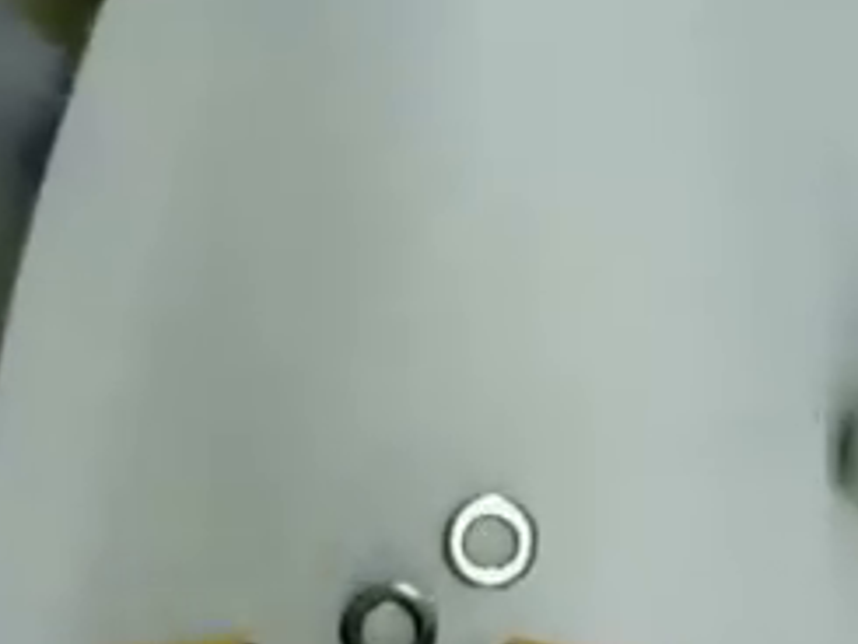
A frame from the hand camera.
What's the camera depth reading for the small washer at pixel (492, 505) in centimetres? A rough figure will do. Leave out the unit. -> 14
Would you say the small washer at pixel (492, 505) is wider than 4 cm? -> no
